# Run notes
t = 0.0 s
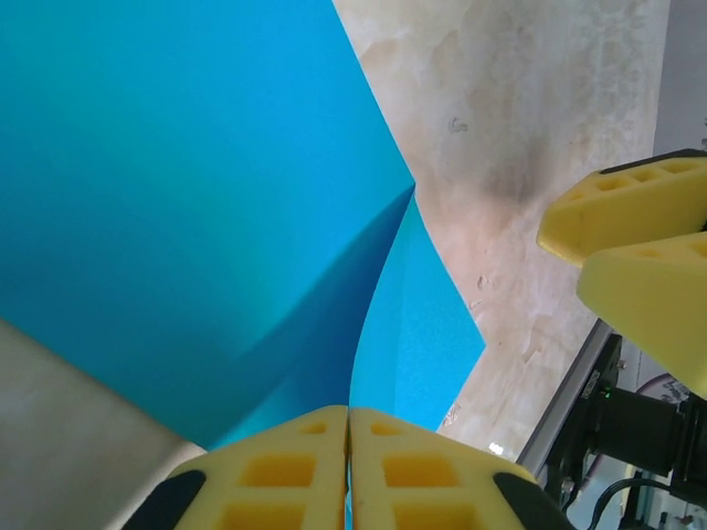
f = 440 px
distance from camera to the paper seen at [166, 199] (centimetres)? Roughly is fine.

8

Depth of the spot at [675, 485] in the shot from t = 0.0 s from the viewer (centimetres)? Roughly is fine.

32

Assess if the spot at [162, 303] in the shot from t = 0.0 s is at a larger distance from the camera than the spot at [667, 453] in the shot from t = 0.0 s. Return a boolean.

false

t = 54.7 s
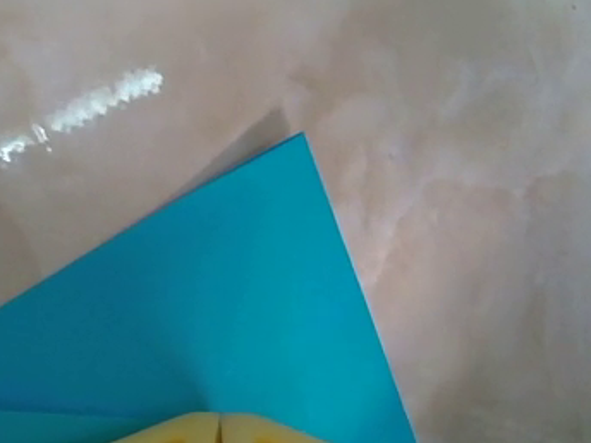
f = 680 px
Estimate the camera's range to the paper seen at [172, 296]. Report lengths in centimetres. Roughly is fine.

9

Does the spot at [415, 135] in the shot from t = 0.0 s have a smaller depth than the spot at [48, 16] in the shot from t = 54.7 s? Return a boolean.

false

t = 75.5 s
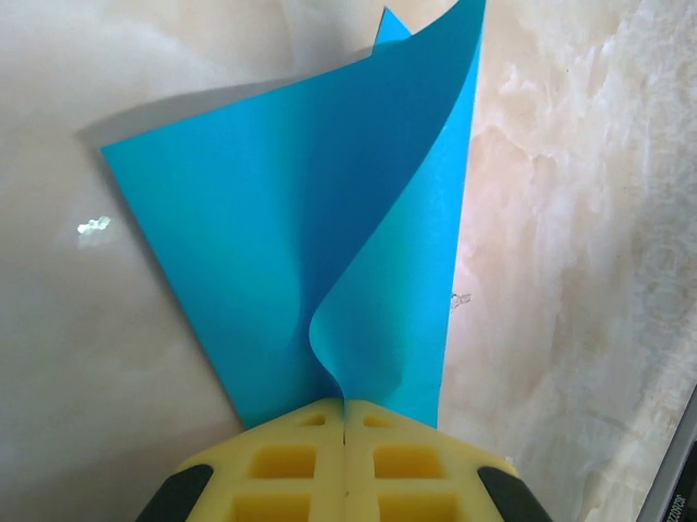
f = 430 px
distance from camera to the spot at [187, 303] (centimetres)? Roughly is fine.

7

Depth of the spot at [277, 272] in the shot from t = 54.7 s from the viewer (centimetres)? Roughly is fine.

10

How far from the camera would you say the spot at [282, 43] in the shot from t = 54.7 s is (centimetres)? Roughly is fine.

10

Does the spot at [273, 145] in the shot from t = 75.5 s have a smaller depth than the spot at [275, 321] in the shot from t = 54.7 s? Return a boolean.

true

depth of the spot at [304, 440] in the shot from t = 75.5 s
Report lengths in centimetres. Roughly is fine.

7

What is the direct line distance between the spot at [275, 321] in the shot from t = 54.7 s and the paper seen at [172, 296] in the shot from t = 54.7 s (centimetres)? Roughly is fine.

2

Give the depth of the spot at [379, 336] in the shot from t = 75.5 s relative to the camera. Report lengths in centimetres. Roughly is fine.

9

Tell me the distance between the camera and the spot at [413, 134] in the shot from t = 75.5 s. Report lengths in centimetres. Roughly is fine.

8

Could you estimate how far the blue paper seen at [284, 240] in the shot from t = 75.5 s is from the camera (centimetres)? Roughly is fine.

8

